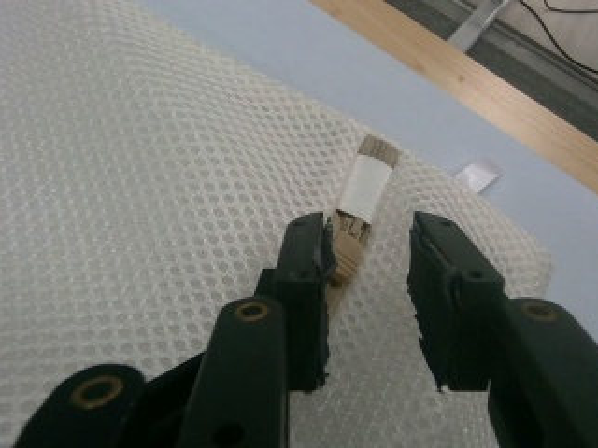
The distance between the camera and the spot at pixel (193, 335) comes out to nine centimetres.
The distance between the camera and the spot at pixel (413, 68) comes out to twenty-one centimetres.
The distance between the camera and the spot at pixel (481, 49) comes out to one hundred twenty-eight centimetres.
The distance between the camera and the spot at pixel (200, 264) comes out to ten centimetres.
